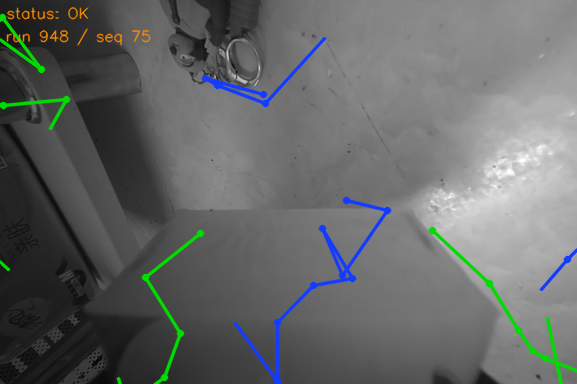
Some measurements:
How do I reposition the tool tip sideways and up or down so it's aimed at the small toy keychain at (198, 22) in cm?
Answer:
Shift 4.5cm left and 9.9cm up.
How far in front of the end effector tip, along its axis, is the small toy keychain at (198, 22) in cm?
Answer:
7.9cm along the approach axis.
